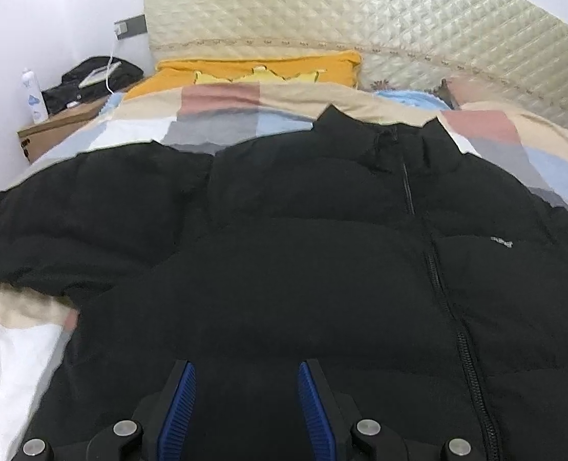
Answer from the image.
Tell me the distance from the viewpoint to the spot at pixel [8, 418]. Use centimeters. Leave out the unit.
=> 14.7
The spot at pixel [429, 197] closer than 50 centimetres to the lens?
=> Yes
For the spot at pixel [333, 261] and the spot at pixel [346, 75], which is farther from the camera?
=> spot at pixel [346, 75]
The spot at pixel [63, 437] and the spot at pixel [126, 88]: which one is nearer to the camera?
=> spot at pixel [63, 437]
